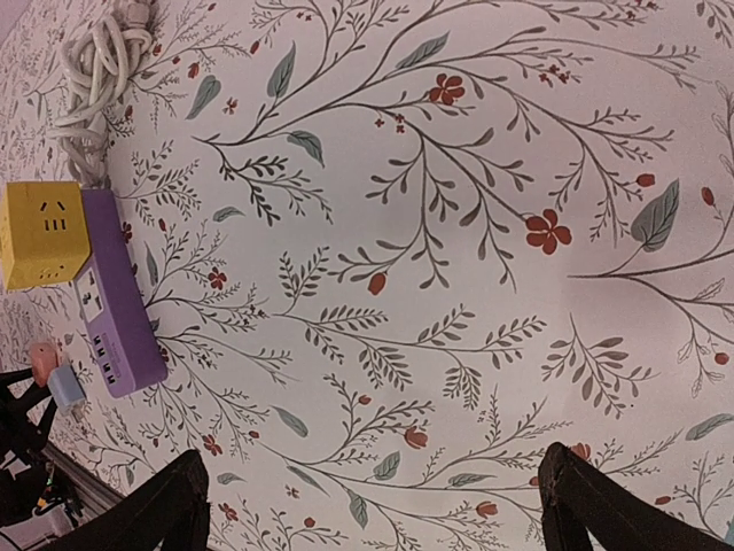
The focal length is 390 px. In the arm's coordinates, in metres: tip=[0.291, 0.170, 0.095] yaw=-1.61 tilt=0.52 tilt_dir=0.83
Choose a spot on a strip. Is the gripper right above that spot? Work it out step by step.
Strip: at (109, 299)
Spot straight below the gripper: (449, 368)
Gap right in the picture ≈ -0.222 m
Gap up in the picture ≈ 0.024 m
Picture right, in the arm's axes = (cos(yaw), sin(yaw)) = (cos(-1.61), sin(-1.61)) = (-0.039, -0.999)
Picture up, in the arm's axes = (-sin(yaw), cos(yaw)) = (0.999, -0.039)
Move = gap right × picture right + gap up × picture up = -0.222 × (-0.039, -0.999) + 0.024 × (0.999, -0.039) = (0.033, 0.221) m
Goal = tip + move = (0.291, 0.170) + (0.033, 0.221) = (0.324, 0.391) m
Distance to move = √(0.033² + 0.221²) = 0.223 m
Lined up (within 0.02 m)? 0.223 ≥ 0.02, so no
